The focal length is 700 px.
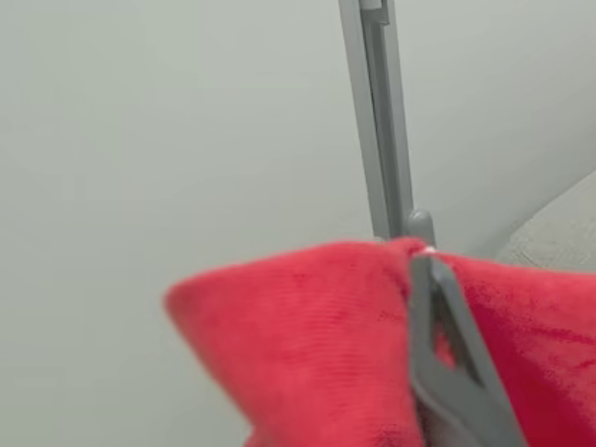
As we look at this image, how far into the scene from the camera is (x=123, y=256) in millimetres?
607

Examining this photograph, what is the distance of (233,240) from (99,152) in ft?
0.499

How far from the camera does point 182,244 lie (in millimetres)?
638

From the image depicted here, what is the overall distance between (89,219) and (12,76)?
12.0 cm

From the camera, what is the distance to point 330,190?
0.729 meters

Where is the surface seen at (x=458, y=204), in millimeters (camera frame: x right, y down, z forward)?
(203, -24, 873)

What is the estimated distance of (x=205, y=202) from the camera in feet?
2.107

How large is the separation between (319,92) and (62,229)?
0.871ft

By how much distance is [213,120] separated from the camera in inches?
24.64

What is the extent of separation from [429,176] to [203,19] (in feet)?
1.126

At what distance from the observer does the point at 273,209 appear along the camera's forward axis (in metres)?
0.690

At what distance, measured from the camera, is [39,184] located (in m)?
0.551

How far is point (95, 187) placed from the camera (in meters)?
0.577

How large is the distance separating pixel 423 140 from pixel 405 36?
12.4 cm

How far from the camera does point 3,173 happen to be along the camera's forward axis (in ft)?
1.755

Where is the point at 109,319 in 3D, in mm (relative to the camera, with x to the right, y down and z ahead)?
(-154, 80, 614)

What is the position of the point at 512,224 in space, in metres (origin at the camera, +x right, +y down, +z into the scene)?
(0.303, 0.002, 0.960)
